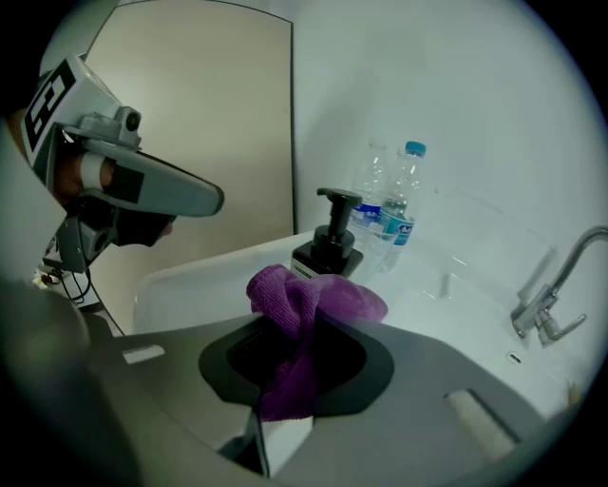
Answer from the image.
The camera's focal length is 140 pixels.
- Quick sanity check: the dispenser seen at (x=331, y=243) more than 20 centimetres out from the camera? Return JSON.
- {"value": false}
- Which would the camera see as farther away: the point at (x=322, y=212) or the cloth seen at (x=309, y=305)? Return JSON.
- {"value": "point at (x=322, y=212)"}
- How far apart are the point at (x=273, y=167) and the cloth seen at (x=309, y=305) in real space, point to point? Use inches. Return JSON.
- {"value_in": 22.2}
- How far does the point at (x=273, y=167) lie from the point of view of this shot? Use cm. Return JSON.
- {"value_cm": 52.9}
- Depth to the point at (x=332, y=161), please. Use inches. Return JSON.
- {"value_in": 17.4}
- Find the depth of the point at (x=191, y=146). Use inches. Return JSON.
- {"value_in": 14.2}
